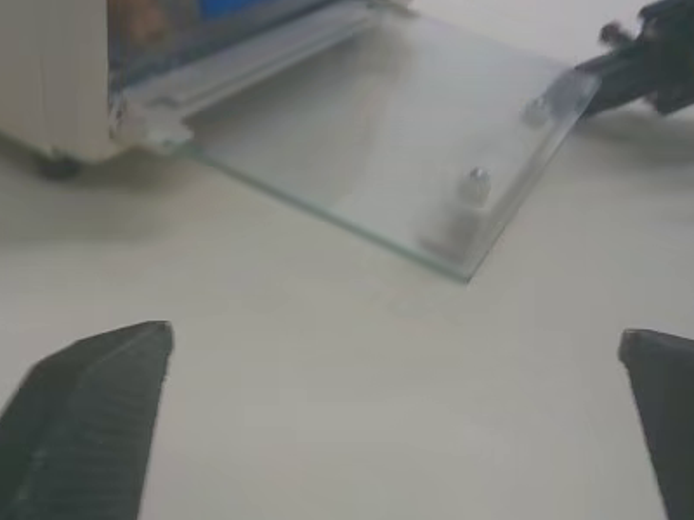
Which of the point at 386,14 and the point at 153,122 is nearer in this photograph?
the point at 153,122

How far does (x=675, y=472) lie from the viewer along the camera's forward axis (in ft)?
0.268

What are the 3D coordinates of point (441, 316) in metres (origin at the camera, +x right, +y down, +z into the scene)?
(0.032, 0.019, 0.230)

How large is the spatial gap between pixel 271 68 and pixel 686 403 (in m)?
0.243

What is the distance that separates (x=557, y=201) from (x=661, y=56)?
0.134 metres

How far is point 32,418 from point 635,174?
1.057 feet

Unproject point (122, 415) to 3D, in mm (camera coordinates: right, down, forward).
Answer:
(-27, 19, 80)

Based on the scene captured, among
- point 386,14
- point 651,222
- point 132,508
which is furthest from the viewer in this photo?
point 386,14

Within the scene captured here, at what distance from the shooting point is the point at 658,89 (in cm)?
38.0

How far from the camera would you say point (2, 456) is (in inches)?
2.45

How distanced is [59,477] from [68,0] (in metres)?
0.181

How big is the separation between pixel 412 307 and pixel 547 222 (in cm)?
8.9

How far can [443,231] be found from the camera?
26.8cm

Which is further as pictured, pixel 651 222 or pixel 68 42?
pixel 651 222

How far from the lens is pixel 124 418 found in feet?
0.265

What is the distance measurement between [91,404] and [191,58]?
0.762ft

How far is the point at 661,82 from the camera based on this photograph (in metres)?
0.377

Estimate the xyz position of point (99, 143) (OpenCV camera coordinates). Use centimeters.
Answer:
(-8.5, -4.0, 23.8)

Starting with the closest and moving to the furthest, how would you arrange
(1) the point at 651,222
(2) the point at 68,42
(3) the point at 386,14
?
(2) the point at 68,42 → (1) the point at 651,222 → (3) the point at 386,14

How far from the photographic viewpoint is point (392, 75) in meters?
0.375

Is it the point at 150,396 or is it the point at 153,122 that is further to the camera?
the point at 153,122

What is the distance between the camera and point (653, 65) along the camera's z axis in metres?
0.376

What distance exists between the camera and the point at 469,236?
268mm
